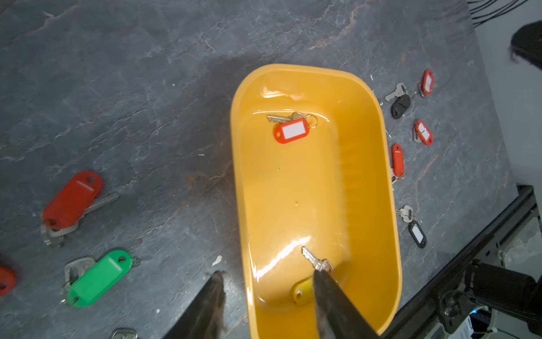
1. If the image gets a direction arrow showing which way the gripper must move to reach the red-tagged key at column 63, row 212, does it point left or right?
left
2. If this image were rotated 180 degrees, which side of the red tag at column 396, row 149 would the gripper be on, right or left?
right
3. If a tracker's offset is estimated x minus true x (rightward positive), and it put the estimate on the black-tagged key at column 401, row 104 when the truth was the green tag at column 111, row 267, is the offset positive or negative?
positive
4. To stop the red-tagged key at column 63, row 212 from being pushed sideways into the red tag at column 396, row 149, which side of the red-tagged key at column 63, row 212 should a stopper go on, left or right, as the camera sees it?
right
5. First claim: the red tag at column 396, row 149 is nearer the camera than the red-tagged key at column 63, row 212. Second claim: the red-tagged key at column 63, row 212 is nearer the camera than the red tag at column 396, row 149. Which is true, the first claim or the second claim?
the second claim
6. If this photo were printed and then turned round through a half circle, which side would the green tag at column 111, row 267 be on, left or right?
right
